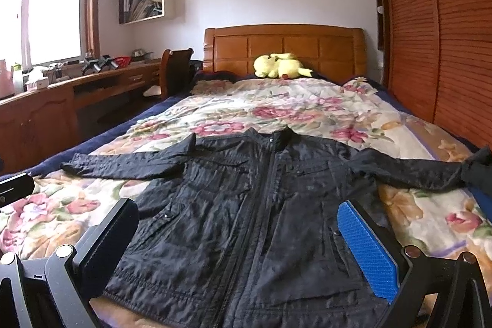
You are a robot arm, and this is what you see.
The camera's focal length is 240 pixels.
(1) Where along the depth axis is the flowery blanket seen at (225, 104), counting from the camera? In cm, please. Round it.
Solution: Roughly 134 cm.
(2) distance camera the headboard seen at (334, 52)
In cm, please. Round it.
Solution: It's roughly 182 cm from the lens.
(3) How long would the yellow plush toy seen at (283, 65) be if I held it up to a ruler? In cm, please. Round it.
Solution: It comes to about 37 cm.
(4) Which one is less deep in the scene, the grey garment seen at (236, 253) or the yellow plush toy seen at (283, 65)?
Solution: The grey garment is nearer the lens.
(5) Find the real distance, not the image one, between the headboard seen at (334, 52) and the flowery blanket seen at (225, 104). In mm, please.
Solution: Approximately 1120 mm.
